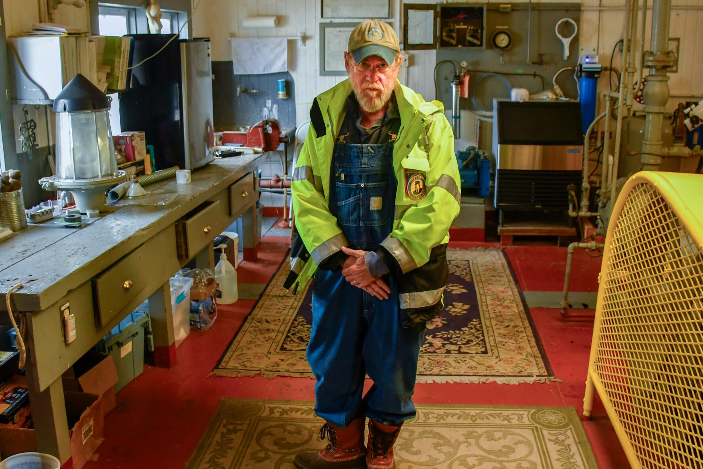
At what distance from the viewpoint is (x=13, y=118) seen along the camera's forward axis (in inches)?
132

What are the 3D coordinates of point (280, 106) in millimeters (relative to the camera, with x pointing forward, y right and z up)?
(6502, -649, 1163)

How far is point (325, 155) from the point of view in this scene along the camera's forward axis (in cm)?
248

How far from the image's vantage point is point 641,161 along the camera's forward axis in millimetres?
3941

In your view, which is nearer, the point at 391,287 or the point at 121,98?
the point at 391,287

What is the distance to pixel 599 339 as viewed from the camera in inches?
118

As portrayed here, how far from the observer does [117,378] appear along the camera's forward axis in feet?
10.3

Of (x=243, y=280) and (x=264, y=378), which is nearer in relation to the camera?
(x=264, y=378)

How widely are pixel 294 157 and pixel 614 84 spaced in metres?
2.90

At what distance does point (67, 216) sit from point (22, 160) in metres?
0.51

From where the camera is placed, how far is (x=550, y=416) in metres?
3.12

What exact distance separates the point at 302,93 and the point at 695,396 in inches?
197

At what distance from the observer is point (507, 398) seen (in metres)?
3.29

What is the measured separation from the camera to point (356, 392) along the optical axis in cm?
263

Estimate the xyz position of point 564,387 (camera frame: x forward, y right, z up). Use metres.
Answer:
(3.41, 1.01, -0.73)

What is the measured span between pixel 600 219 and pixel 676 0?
284 cm

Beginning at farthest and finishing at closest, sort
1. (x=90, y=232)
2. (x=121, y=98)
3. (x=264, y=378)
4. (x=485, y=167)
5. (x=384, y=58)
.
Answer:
1. (x=485, y=167)
2. (x=121, y=98)
3. (x=264, y=378)
4. (x=90, y=232)
5. (x=384, y=58)

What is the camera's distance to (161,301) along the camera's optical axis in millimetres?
3547

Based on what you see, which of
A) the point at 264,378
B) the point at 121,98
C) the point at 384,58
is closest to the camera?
the point at 384,58

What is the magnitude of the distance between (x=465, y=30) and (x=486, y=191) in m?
1.41

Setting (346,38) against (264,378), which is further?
(346,38)

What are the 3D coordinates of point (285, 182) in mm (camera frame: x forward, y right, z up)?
(5967, -553, 435)

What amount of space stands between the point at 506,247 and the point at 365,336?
11.2 ft
